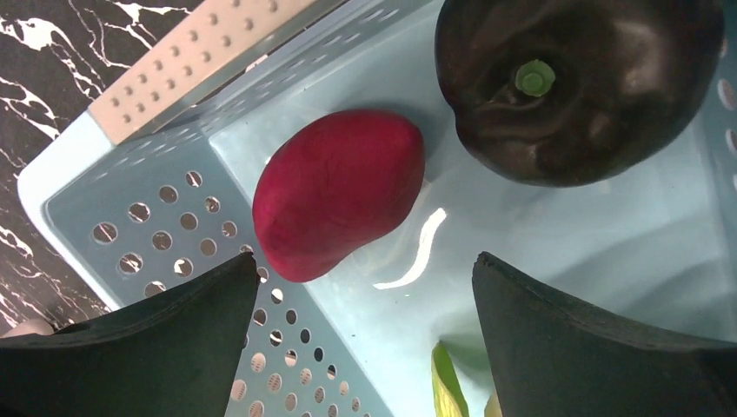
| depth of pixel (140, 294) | 15.0 cm |
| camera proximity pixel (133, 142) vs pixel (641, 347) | pixel (641, 347) |
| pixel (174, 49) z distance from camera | 7.7 cm |
